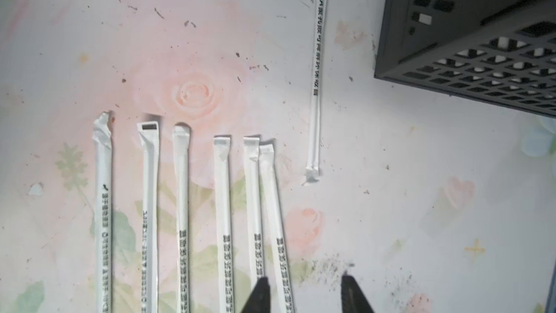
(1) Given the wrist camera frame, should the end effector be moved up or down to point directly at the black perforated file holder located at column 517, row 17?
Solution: Up, in the camera frame.
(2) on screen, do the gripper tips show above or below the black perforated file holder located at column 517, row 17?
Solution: The gripper tips appear below the black perforated file holder located at column 517, row 17 in the 2D image.
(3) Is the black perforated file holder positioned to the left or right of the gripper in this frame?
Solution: From what I can see, right.
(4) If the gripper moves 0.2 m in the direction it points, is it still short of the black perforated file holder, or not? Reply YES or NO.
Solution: NO
